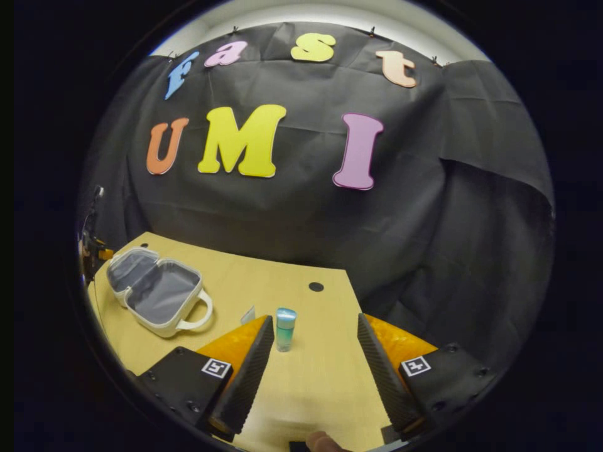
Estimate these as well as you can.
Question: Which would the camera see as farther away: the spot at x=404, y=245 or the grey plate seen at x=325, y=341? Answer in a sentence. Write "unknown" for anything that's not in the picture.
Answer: unknown

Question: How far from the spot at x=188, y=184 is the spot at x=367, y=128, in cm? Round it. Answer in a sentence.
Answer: Measured point to point, the spot at x=367, y=128 and the spot at x=188, y=184 are 75 centimetres apart.

